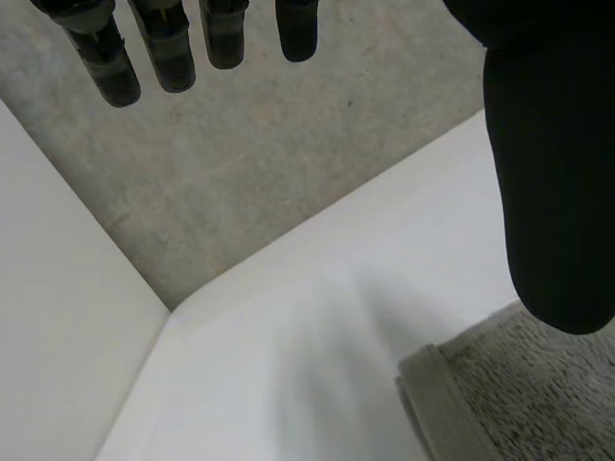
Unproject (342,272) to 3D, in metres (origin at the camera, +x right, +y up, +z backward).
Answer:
(0.030, -0.035, -0.375)

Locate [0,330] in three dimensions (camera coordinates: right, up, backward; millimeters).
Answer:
(-242, -79, -352)

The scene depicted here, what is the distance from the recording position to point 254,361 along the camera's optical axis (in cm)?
32.8

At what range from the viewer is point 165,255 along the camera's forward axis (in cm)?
60.9

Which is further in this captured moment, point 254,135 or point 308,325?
point 254,135

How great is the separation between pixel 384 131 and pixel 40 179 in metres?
0.42

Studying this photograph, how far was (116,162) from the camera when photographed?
57.1 centimetres

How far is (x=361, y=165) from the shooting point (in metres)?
0.59

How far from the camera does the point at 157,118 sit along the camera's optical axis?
22.02 inches

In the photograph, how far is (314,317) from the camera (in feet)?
1.09

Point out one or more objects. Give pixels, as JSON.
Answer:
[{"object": "towel", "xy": [494, 417]}]

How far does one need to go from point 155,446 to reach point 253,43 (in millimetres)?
447

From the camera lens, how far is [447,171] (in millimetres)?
445

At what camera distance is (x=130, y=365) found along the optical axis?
46.8cm

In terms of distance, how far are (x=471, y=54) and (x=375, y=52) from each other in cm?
12.5

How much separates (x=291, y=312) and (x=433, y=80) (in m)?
0.37

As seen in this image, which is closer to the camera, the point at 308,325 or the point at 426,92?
the point at 308,325
